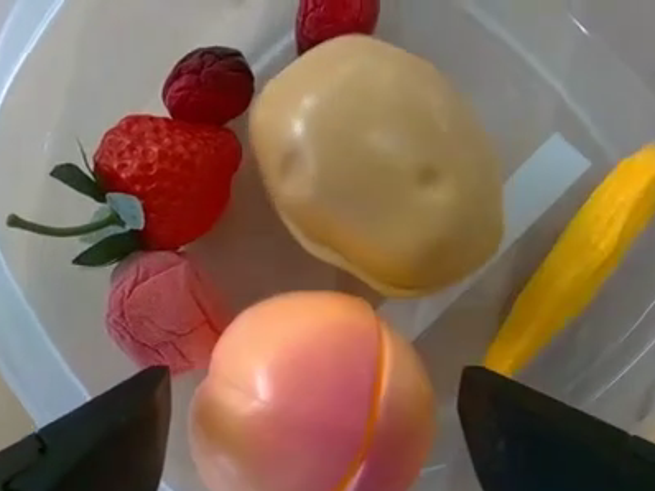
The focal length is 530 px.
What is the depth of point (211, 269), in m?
0.144
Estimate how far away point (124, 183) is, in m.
0.119
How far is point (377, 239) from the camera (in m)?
0.105
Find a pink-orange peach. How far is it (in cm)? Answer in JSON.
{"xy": [313, 409], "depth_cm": 9.3}
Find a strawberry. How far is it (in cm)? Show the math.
Location: (346, 23)
Edge pixels: (297, 27), (374, 27)
Span in pixels = 374 - 297 = 77 px
Real span: about 1.8 cm
Depth = focal length * real span / span in pixels = 530 * 1.8 / 77 = 12.4 cm
